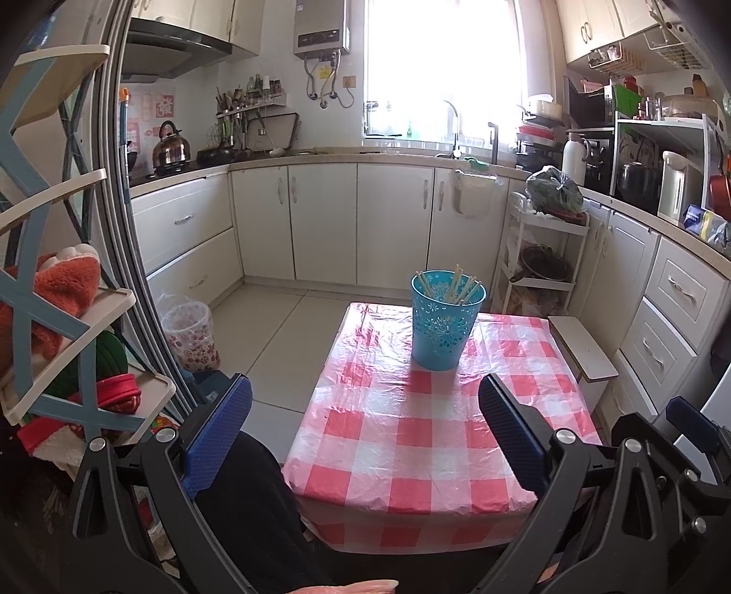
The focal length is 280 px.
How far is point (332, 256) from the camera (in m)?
1.512
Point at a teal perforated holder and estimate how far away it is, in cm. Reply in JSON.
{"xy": [447, 320], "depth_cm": 44.7}
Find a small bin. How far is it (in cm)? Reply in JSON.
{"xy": [190, 331], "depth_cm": 89.3}
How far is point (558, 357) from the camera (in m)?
0.526
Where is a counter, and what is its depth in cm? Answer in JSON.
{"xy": [335, 159], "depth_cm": 125.2}
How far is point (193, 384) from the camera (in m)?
0.705
